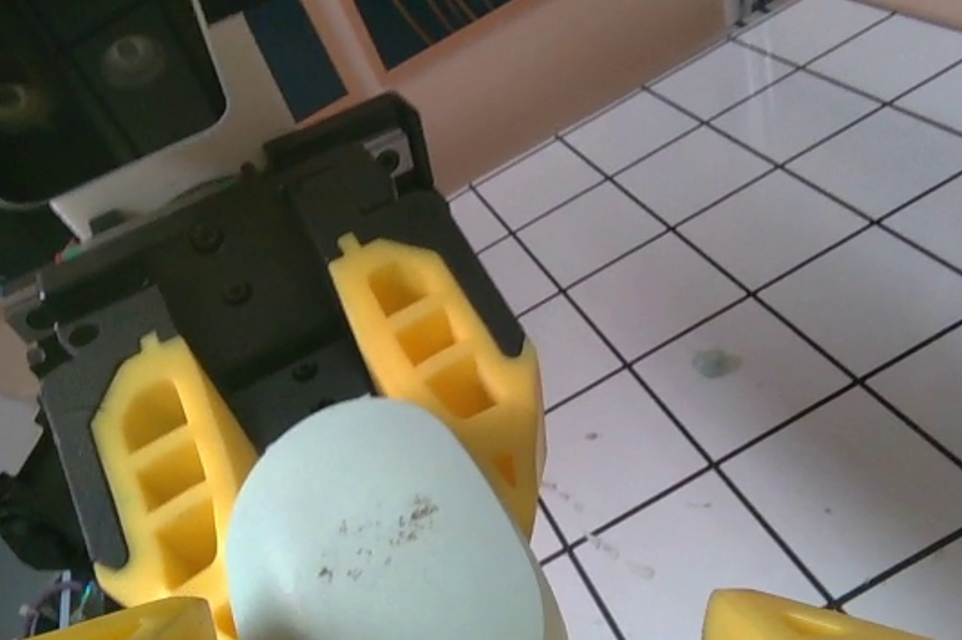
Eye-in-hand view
[request] Would a small pan to the left move the earbud located at column 709, row 362 closer to the edge of the picture?
1) no 2) yes
[reply] 2
[request] To keep clear of the earbud located at column 709, row 362, should the operator jog the gripper to the right or left, as seen in the camera image?
1) left 2) right
[reply] 1
